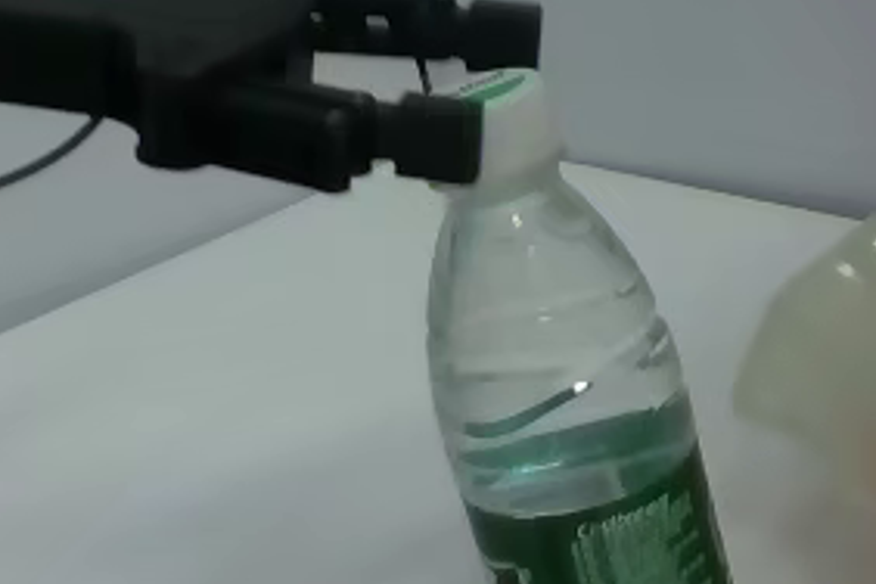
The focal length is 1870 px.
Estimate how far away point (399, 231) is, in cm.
94.5
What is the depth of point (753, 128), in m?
0.831
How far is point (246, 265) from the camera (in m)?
0.964
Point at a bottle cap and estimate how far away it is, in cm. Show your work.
Location: (517, 122)
Edge pixels: (494, 71), (521, 180)
Size in the image = sqrt((521 - 494)^2 + (180 - 71)^2) = 112 px
True size ≈ 2.6 cm
Depth = focal length * true size / size in the image = 1870 * 2.6 / 112 = 43.4 cm
